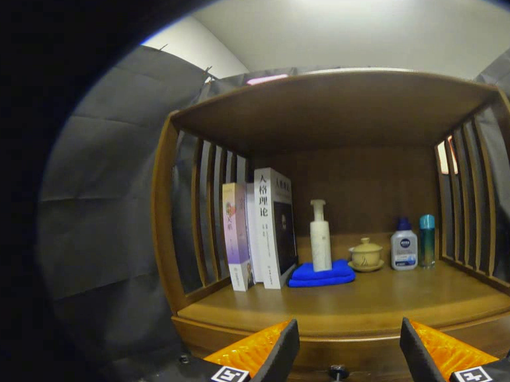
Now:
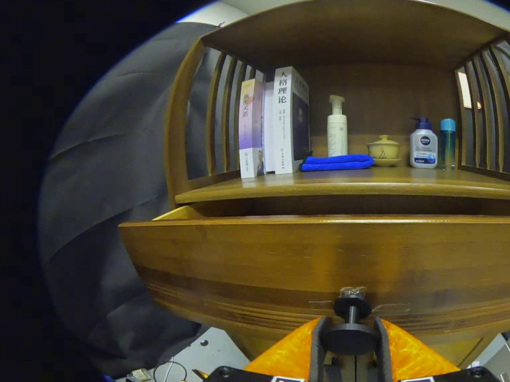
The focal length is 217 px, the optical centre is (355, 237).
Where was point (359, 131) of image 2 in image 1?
[341, 228]
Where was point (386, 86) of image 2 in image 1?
[366, 179]
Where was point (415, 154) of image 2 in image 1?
[395, 258]
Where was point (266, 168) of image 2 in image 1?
[256, 279]
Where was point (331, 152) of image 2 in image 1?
[316, 263]
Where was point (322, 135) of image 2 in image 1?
[306, 238]
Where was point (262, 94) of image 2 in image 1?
[244, 200]
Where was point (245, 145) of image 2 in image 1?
[233, 259]
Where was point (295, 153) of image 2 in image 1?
[281, 266]
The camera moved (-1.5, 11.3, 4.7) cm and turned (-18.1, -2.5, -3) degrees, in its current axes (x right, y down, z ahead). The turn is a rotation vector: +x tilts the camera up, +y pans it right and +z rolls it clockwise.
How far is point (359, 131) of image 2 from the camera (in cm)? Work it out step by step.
In image 1: (341, 228)
Lens distortion: too large to triangulate
Estimated depth ≈ 49.5 cm
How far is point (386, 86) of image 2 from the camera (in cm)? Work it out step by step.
In image 1: (366, 179)
Lens distortion: too large to triangulate
Estimated depth ≈ 43.3 cm
